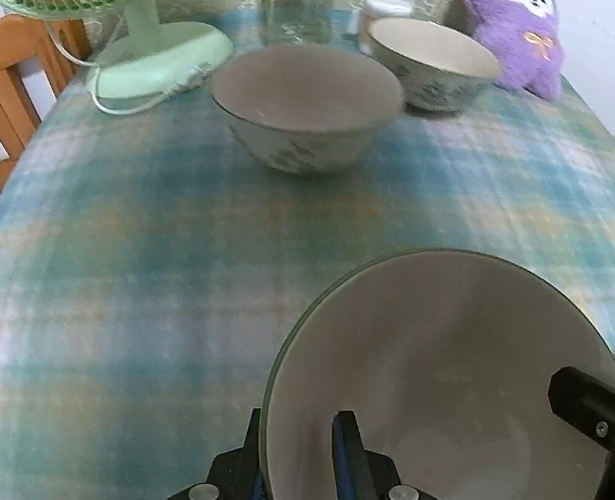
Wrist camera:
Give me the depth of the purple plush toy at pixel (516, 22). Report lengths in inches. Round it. Close to 14 inches.
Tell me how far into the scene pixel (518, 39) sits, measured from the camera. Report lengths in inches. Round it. 14 inches from the camera.
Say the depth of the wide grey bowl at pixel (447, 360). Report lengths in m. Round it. Somewhere near 0.14 metres.
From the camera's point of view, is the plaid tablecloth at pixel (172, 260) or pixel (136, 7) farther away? Pixel (136, 7) is further.
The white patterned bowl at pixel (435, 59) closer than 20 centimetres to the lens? no
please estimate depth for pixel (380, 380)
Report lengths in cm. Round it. Approximately 14 centimetres.
